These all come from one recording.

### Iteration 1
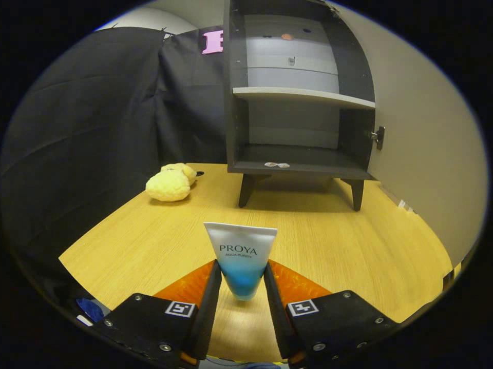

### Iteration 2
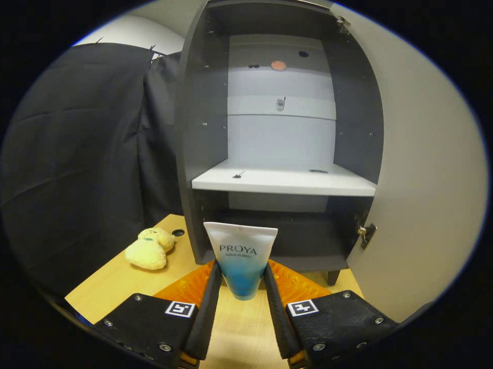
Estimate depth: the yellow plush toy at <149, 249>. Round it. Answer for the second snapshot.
Depth: 13 cm.

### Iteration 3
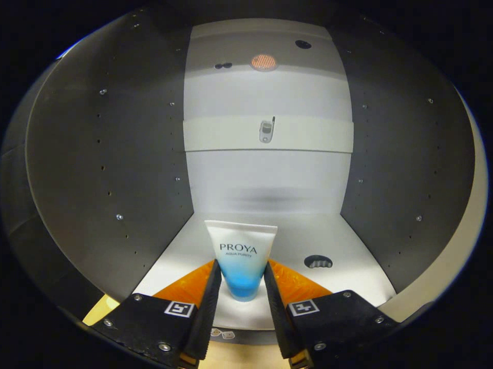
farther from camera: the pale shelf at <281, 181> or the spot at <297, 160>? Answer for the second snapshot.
I'd go with the spot at <297, 160>.
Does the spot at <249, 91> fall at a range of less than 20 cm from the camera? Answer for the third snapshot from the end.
Yes.
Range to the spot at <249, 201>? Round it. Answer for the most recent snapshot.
About 39 cm.
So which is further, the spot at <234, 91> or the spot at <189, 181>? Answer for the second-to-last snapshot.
I'd go with the spot at <234, 91>.
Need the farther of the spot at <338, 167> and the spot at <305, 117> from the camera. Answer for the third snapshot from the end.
That would be the spot at <305, 117>.
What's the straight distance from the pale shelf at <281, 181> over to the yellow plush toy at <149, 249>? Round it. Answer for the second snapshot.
roughly 14 cm
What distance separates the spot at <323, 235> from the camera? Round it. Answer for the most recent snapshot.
30 cm or so.
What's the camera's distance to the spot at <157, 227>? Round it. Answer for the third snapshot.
I'd estimate 26 cm.
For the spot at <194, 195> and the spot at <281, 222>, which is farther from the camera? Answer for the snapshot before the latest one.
The spot at <281, 222> lies farther out.
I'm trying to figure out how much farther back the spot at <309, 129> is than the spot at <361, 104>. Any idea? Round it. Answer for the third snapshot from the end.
9 cm.
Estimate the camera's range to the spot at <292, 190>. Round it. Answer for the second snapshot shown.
I'd estimate 8 cm.
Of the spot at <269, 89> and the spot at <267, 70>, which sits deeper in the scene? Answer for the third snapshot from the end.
The spot at <267, 70> is further away.
